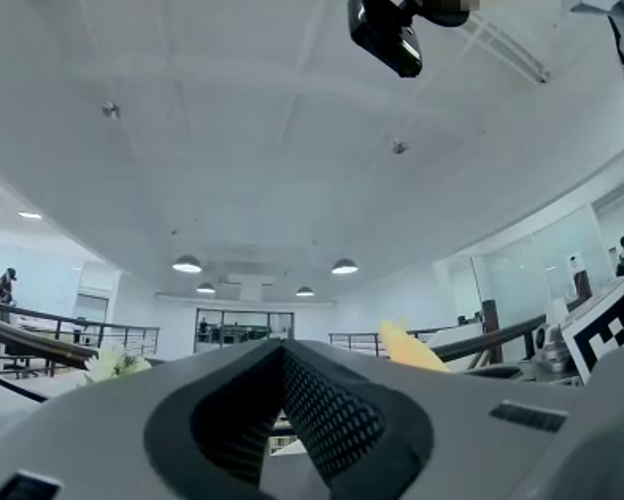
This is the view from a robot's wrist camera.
From the surface at <97, 94>, how far is the surface at <283, 100>?
231 centimeters

How much extra distance from the camera does the surface at <458, 132> have compared with the surface at <97, 94>?
114 centimeters

What's the distance to the surface at <334, 202> from the camera position?
440 centimeters

At what distance from the camera does the surface at <367, 156> appear?
340 centimeters

Is it more than 900 centimeters from the camera to the surface at <142, 226>?
No

